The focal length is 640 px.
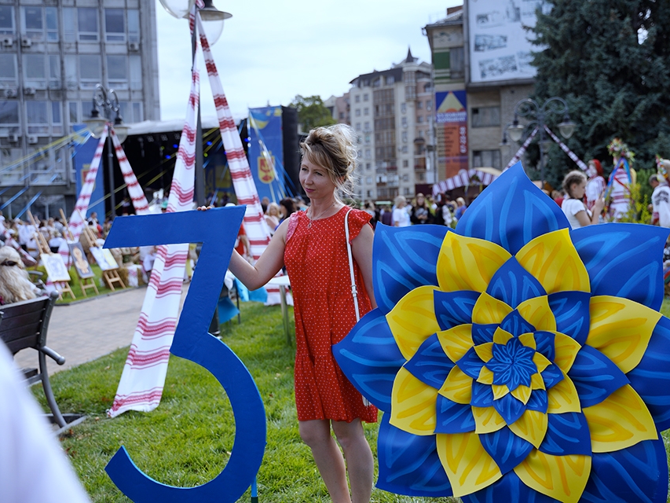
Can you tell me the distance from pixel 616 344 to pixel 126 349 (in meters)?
6.90

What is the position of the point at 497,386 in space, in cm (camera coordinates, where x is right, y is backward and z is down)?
(46, -183, 38)

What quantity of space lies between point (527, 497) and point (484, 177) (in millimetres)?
32798

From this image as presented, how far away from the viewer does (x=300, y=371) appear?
8.54ft

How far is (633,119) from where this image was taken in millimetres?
24033

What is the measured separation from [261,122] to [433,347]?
22607 mm

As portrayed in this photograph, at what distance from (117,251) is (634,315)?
16084 millimetres

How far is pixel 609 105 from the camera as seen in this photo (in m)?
24.4

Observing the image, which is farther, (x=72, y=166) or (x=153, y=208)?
(x=72, y=166)

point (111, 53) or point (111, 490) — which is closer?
point (111, 490)

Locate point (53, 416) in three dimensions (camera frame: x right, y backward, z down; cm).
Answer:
(-223, -507, 131)

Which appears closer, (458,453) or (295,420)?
(458,453)

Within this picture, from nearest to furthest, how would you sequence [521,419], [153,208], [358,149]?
1. [521,419]
2. [358,149]
3. [153,208]

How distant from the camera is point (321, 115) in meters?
57.5

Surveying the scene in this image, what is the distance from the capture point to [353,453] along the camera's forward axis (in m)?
2.61

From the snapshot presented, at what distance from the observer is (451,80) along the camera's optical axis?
40.9m

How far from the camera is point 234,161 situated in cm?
608

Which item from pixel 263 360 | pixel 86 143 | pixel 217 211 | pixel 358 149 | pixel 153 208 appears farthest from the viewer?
pixel 86 143

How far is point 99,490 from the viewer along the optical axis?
141 inches

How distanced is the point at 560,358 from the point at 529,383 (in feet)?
0.36

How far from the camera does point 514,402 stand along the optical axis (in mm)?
1794

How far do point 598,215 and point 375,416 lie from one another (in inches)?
182

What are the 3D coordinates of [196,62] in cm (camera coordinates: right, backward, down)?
(-130, -605, -178)
